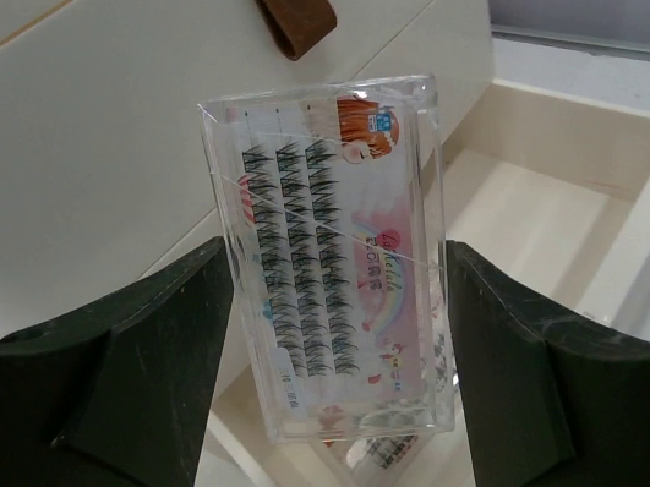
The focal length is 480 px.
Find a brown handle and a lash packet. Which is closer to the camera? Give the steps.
Brown handle: at (296, 10), depth ≈ 15.7 cm
Lash packet: at (326, 171), depth ≈ 12.2 cm
Depths: 12.2 < 15.7
Answer: lash packet
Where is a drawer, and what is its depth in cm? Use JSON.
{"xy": [92, 171], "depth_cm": 13.4}
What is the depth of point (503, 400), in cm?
8.7
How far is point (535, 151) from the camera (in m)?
0.306
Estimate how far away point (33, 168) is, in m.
0.124
